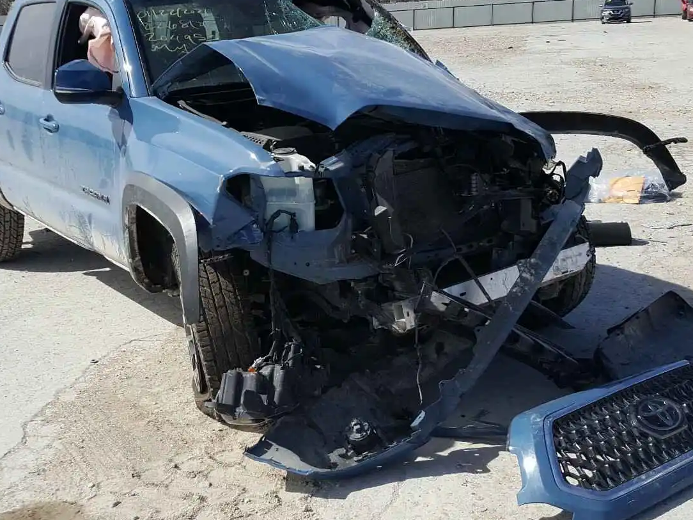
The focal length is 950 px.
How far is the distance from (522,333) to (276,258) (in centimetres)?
135

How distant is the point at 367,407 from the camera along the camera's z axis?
4018 millimetres

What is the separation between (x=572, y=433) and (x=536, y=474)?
0.29 m

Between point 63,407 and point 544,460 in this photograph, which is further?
point 63,407

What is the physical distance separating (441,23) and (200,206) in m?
47.3

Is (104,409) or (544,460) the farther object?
(104,409)

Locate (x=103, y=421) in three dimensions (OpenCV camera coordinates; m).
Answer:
(-1.14, 0.76, 4.42)

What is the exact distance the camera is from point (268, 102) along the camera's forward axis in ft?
13.1

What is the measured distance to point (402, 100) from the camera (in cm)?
400

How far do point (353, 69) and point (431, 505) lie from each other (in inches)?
76.5

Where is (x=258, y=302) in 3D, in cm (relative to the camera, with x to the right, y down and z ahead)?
(-39, 19, 413)

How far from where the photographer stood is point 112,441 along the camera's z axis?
4.20m

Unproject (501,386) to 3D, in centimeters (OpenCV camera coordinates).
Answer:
(75, 62, 459)

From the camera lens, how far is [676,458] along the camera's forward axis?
358cm

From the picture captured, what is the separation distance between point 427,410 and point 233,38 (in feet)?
7.97

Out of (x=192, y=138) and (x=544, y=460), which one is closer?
(x=544, y=460)

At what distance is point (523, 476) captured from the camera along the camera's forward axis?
3.44 meters

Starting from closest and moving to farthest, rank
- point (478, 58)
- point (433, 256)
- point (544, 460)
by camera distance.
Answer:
point (544, 460), point (433, 256), point (478, 58)

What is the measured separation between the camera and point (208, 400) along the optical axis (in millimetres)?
4163

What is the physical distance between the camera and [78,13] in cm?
542

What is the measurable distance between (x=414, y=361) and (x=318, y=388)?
0.53 m

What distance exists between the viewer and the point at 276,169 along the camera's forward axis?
3749 mm

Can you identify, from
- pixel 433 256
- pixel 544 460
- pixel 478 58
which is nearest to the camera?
pixel 544 460
